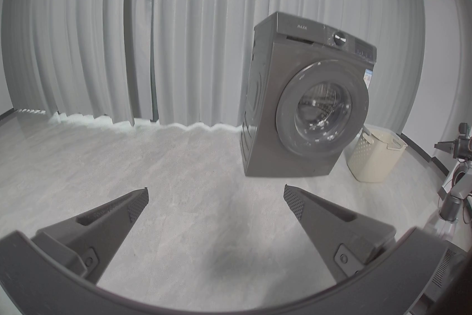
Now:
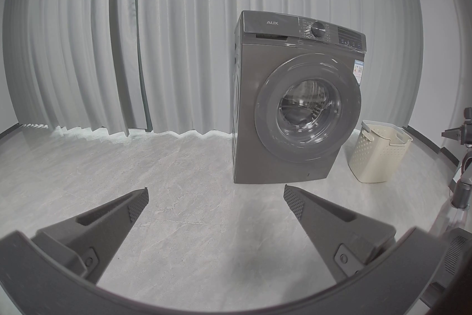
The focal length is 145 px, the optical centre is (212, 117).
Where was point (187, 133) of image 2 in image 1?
[194, 126]
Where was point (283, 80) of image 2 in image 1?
[305, 81]
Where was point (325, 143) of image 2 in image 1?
[334, 142]
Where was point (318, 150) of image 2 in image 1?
[327, 149]
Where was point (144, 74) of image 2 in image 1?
[156, 63]
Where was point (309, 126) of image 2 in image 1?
[321, 125]
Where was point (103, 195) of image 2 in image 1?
[110, 187]
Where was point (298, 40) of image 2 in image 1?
[322, 46]
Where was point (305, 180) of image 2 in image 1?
[311, 176]
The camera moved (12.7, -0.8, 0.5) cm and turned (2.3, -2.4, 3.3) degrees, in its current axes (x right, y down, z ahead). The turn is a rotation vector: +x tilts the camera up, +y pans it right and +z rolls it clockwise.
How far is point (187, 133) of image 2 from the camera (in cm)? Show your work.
Same point in image 1: (194, 126)
Lens distortion: small
With the camera's turn undone = (194, 126) rotated by (-2.3, 2.4, -3.3) degrees = (201, 133)
Parallax in x = 201 - 187 = 14 px
Pixels from centre = 201 - 212 = -11 px
Depth = (focal length * move right - pixels from centre * move ahead) / parallax = (145 * 12.7 - (-11) * 0.5) / 14 = (1841.5 - (-5.5)) / 14 = 1847 / 14 = 131.9 cm
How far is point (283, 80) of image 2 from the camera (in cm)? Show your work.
Same point in image 1: (305, 81)
Lens distortion: too large to triangulate
Estimated depth: about 50.3 cm
